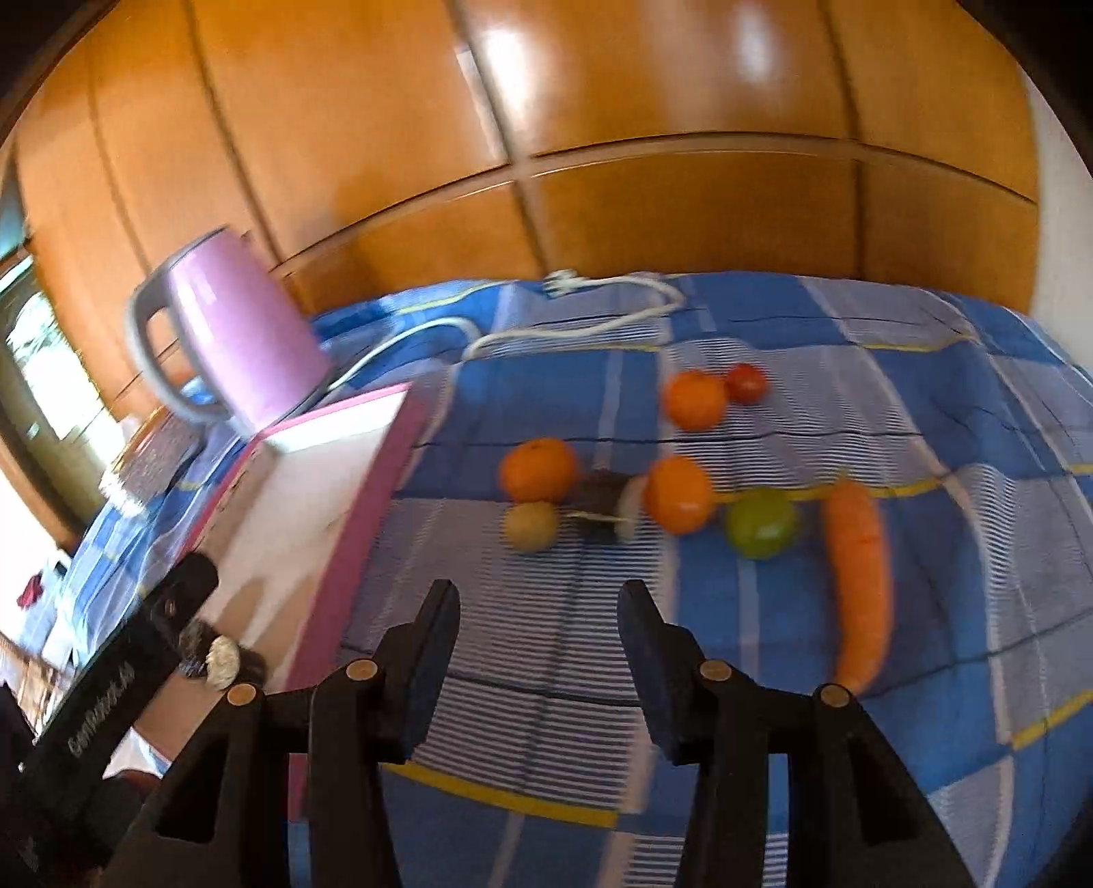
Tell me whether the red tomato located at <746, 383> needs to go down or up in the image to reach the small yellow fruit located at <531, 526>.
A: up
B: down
B
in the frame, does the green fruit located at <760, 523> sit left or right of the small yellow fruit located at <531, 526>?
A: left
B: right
B
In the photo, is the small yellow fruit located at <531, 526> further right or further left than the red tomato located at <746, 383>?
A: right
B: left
B
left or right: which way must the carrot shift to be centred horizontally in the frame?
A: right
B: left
B
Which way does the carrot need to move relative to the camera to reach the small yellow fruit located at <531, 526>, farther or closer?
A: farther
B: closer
A
